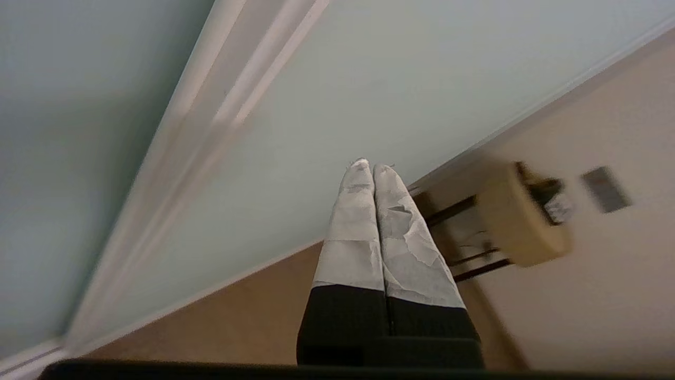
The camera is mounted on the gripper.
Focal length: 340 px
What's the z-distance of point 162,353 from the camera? 88.6 centimetres
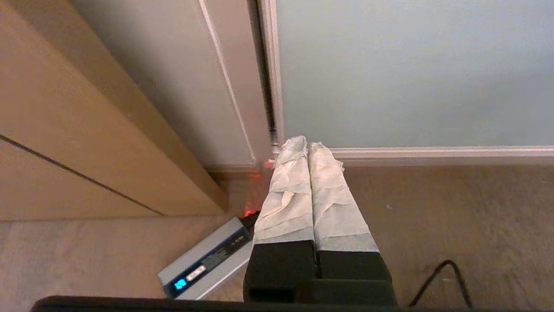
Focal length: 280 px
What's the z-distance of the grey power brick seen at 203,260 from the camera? 56.8 centimetres
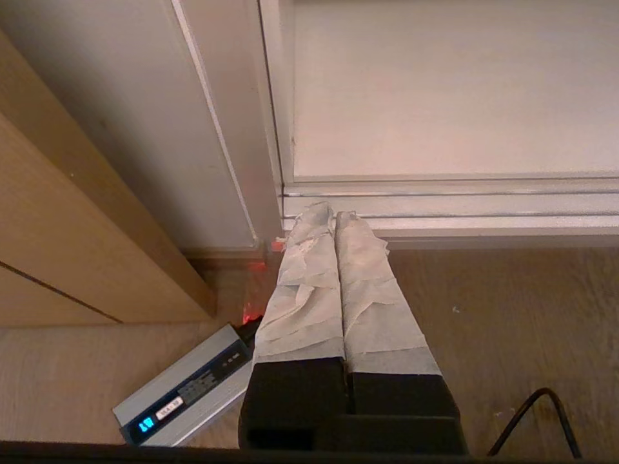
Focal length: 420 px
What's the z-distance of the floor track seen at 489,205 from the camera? 69.3 centimetres
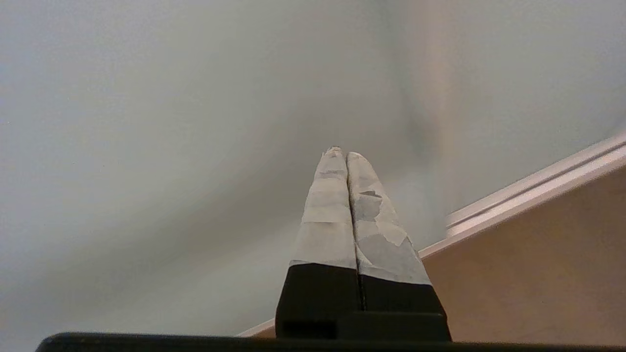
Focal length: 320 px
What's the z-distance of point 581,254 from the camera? 74.9 centimetres
